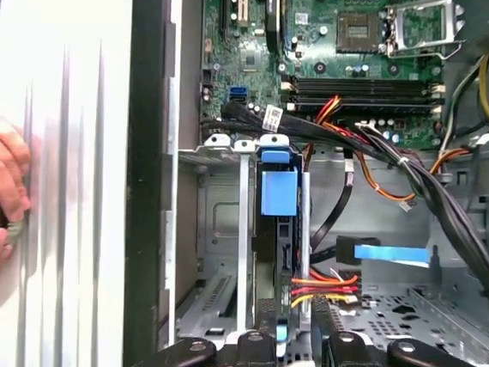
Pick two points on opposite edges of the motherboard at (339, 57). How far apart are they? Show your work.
Real size: about 23.9 cm
Endpoints: (203, 57), (439, 58)
Size in the image = sqrt((439 - 203)^2 + (58 - 57)^2) = 236 px
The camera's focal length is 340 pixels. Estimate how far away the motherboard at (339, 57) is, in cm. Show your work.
Depth = focal length * real size / size in the image = 340 * 23.9 / 236 = 34.4 cm
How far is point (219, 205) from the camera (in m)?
0.356
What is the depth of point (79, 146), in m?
0.363
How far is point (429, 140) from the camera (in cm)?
34.3
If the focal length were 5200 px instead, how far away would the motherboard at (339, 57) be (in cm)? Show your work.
Depth = focal length * real size / size in the image = 5200 * 23.9 / 236 = 526.6 cm
